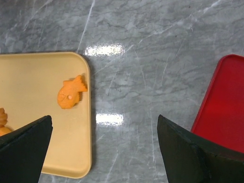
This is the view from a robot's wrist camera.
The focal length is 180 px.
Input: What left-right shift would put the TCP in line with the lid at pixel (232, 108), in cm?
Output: 17.7 right
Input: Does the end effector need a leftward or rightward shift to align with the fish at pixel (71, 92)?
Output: left
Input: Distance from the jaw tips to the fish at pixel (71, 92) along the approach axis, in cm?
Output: 11.7
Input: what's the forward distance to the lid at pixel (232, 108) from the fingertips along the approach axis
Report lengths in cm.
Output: 7.2
